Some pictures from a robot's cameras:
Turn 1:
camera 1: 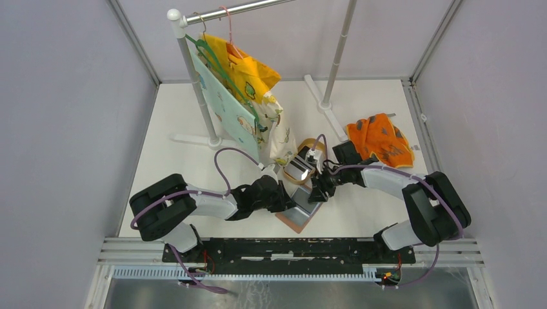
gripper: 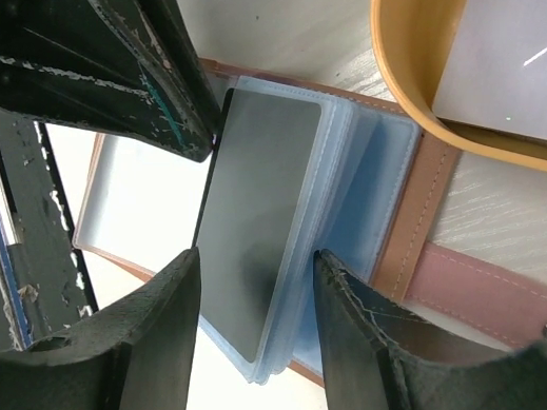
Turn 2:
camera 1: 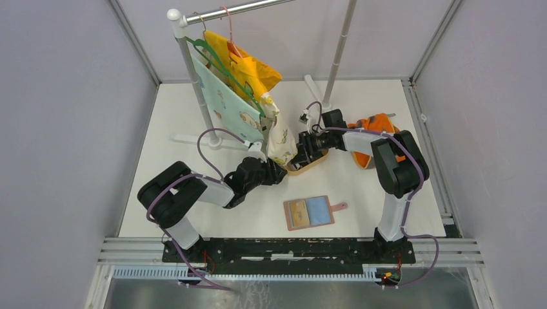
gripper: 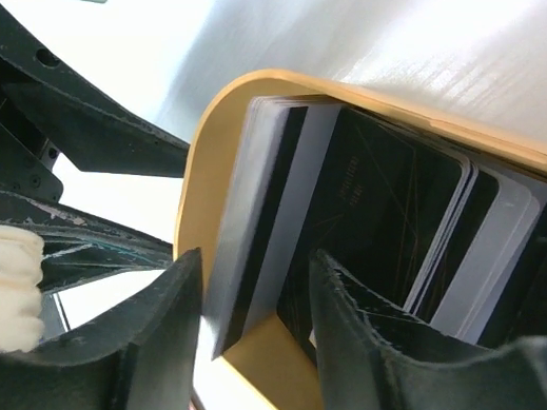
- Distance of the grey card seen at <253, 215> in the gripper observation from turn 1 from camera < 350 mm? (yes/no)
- Yes.
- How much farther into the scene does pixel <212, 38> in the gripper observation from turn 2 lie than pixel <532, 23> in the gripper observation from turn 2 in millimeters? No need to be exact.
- About 88 mm.
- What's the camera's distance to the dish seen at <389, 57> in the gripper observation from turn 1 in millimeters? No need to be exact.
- About 117 mm.
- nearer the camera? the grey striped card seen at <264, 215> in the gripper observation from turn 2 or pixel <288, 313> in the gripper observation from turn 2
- The grey striped card seen at <264, 215> in the gripper observation from turn 2.
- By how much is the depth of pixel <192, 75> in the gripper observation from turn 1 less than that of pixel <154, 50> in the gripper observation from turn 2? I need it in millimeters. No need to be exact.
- 84 mm.
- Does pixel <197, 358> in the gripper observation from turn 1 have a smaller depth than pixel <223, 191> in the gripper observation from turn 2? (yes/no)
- No.
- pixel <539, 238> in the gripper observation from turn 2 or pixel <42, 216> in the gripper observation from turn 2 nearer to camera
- Pixel <539, 238> in the gripper observation from turn 2.
